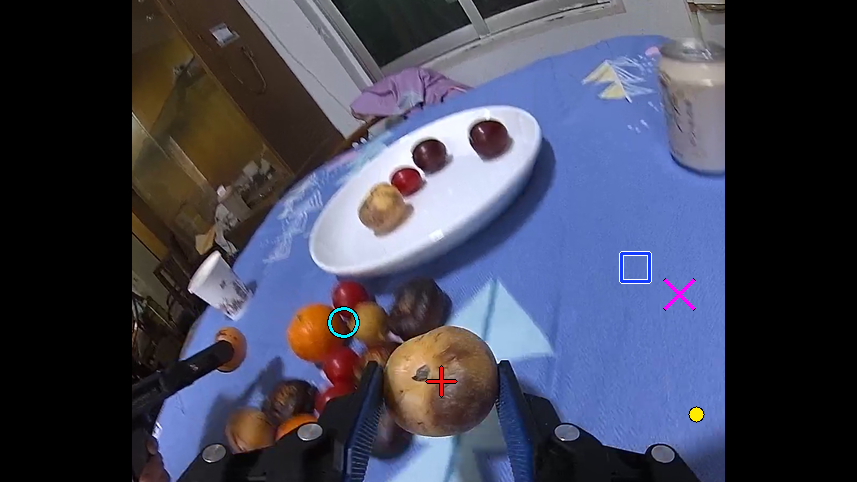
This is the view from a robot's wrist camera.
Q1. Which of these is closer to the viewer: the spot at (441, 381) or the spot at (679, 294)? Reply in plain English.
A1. That would be the spot at (441, 381).

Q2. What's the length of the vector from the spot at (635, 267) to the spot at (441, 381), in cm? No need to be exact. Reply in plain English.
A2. Just about 14 cm.

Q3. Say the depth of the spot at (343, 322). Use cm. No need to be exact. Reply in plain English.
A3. 25 cm from the camera.

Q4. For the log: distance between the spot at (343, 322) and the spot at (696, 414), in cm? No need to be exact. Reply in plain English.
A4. I'd say 25 cm.

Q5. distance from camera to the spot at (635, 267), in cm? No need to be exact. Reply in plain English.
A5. Looks like 17 cm.

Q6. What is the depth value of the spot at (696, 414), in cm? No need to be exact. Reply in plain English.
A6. About 9 cm.

